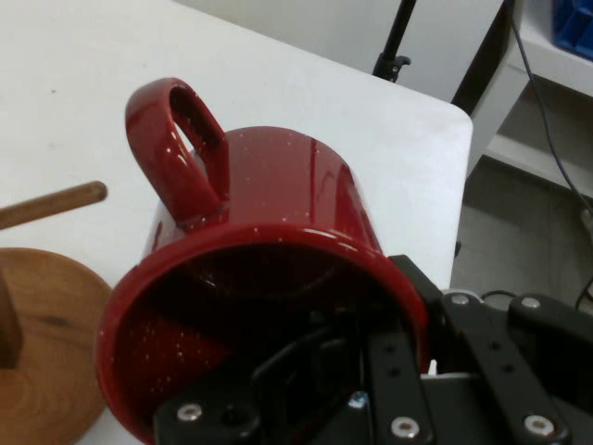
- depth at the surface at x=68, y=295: 37 cm
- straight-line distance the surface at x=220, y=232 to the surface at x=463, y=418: 6 cm
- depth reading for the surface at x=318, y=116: 55 cm
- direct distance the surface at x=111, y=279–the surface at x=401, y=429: 34 cm
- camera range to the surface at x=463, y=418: 11 cm
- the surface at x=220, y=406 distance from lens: 11 cm
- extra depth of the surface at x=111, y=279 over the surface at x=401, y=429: 30 cm
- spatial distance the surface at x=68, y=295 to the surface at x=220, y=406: 29 cm
